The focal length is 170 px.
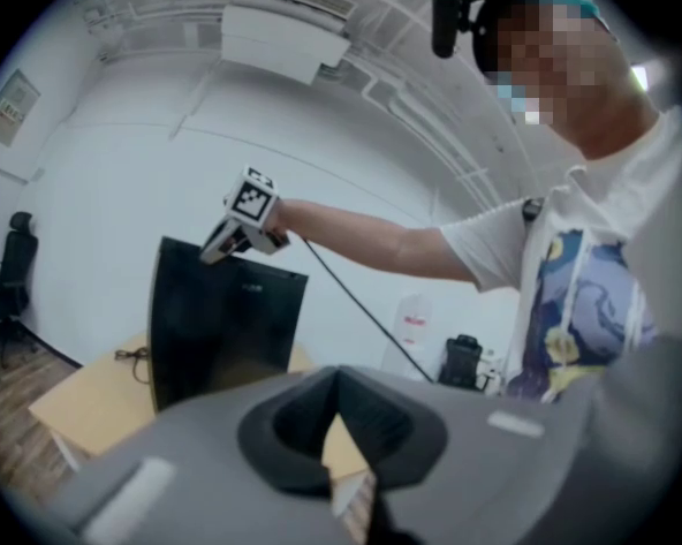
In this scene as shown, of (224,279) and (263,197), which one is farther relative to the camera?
(224,279)

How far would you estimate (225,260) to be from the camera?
1.084ft

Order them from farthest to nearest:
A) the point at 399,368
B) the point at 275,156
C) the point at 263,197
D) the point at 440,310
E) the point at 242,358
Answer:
the point at 440,310 > the point at 399,368 > the point at 275,156 > the point at 242,358 > the point at 263,197

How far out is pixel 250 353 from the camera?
402 mm

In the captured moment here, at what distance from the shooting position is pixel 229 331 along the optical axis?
350 mm

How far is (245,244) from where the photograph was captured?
0.31 m

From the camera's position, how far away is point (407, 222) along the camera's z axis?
1.73m

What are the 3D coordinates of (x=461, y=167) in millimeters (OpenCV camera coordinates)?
(1325, -1162, 1547)

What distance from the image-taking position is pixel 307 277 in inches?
21.90

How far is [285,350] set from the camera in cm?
51.2

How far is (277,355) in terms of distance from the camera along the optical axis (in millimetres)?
484

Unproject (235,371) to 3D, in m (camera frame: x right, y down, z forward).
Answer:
(-0.272, 0.256, 0.366)

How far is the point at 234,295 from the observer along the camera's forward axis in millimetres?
354

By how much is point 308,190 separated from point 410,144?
1.56m

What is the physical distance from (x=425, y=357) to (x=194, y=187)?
279.7 centimetres

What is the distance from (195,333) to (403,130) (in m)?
2.64

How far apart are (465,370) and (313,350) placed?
6.618 feet

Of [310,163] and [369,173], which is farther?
[369,173]

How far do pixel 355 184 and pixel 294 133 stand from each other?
2.263ft

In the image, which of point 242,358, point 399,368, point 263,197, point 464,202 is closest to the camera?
point 263,197

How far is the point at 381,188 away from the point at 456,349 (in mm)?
2190

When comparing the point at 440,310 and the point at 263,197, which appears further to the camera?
the point at 440,310

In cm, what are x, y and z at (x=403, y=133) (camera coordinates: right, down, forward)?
(78.1, -172.3, 176.8)
